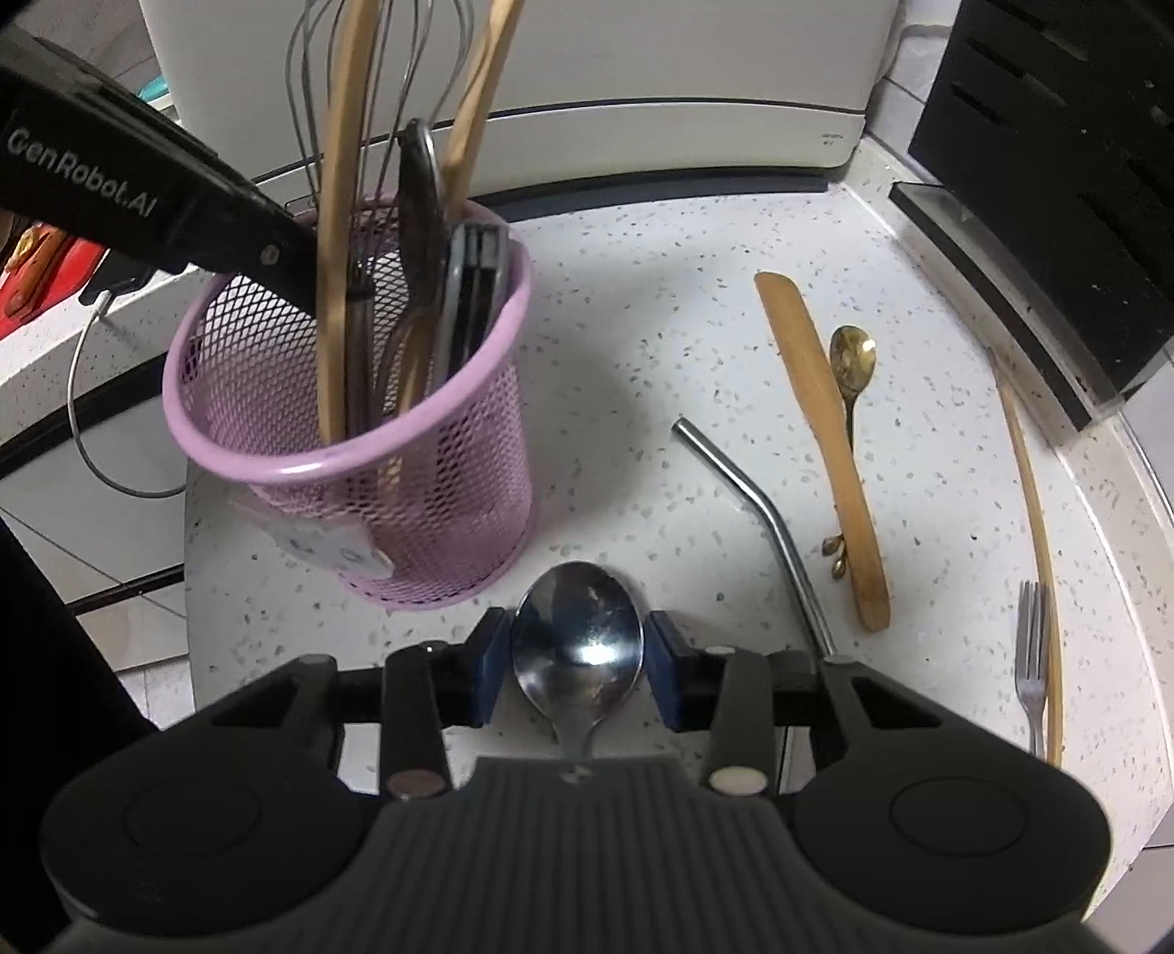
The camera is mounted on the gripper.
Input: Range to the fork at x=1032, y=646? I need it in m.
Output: I'd estimate 0.163 metres.
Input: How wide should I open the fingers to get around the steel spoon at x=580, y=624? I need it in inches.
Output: The steel spoon at x=580, y=624: about 1.5 inches.
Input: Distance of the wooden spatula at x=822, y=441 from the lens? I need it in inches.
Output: The depth is 8.0 inches.
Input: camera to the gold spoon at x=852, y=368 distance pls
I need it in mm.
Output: About 217 millimetres from the camera.
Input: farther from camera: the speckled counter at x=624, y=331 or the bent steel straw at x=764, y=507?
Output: The speckled counter is further.
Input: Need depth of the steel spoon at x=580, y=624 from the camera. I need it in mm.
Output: About 147 millimetres from the camera.
